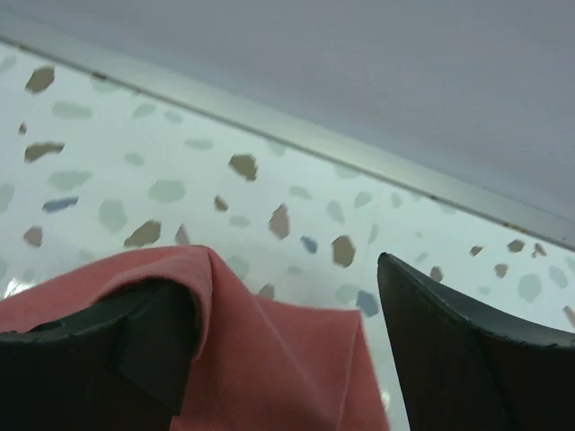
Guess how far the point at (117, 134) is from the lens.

7.9 in

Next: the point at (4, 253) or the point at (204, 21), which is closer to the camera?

the point at (4, 253)

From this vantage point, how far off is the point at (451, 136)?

9.0 in

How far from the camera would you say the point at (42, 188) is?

7.2 in

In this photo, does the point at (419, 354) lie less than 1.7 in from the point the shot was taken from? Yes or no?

no

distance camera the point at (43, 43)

8.4 in

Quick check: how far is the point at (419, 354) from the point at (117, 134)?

7.6 in

